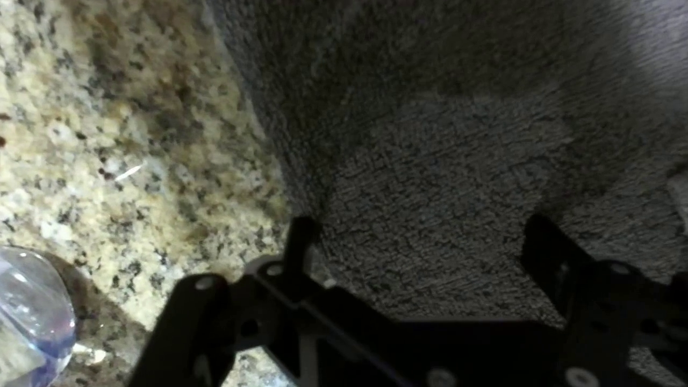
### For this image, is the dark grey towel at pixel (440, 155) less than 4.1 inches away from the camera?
No

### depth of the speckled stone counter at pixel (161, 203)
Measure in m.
0.163 meters

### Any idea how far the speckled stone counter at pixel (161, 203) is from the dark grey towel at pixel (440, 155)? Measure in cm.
11.5 centimeters

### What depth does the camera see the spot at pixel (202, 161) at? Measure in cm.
15.7 centimeters

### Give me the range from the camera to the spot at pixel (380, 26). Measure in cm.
13.6 centimeters

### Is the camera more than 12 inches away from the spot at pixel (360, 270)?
No

